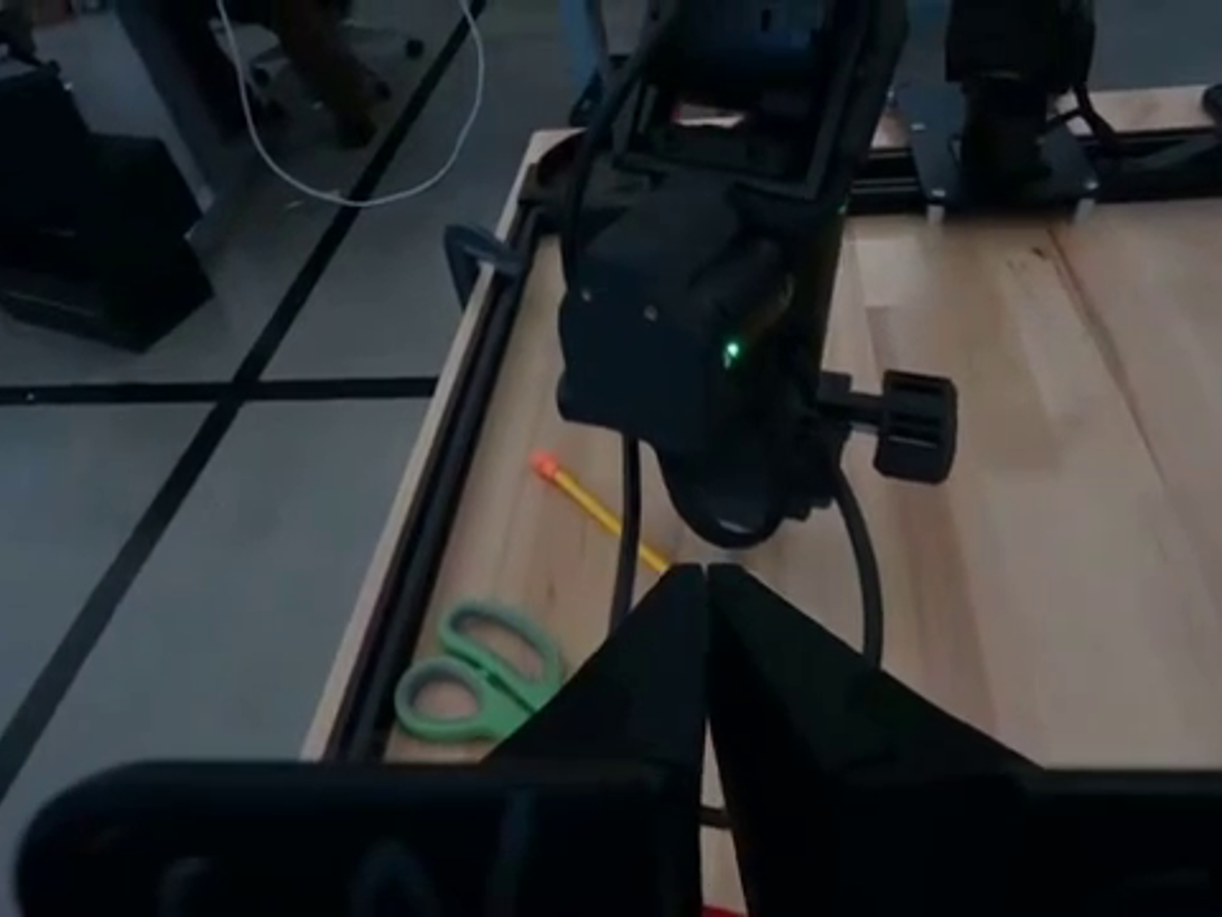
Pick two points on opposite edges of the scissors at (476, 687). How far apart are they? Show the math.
Actual span ~ 7.0 cm
Edge pixels: (441, 741), (524, 616)
Span in pixels = sqrt((524 - 441)**2 + (741 - 616)**2) = 150 px
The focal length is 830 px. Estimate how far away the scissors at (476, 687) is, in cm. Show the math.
Depth = focal length * actual span / span in pixels = 830 * 7.0 / 150 = 38.7 cm
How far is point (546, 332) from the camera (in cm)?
58.7
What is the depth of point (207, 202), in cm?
249.2
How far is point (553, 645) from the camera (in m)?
0.401
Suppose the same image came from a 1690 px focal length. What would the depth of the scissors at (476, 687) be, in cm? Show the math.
Depth = focal length * actual span / span in pixels = 1690 * 7.0 / 150 = 78.9 cm
